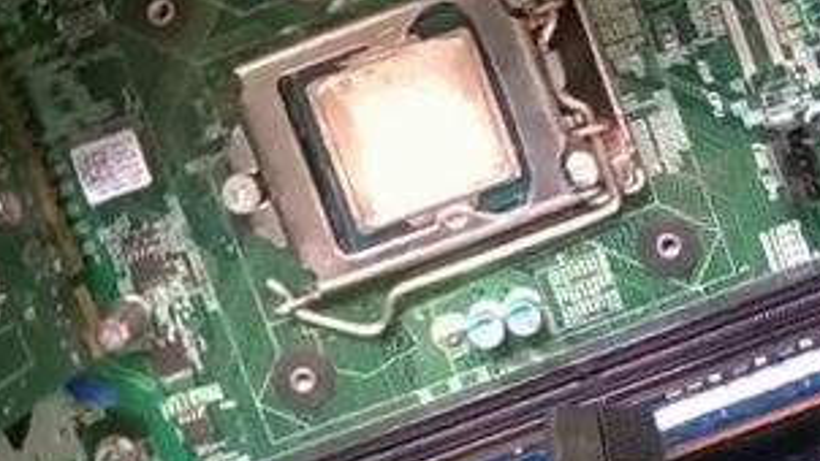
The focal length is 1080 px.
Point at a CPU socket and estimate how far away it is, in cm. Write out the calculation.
Position in the image: (441, 131)
Edges: (268, 198), (605, 67)
Span in the image = sqrt((605 - 268)^2 + (198 - 67)^2) = 362 px
Real span: about 6.8 cm
Depth = focal length * real span / span in the image = 1080 * 6.8 / 362 = 20.3 cm
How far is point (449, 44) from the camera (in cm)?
19.8
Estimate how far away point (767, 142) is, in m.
0.206
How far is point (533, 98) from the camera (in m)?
0.200
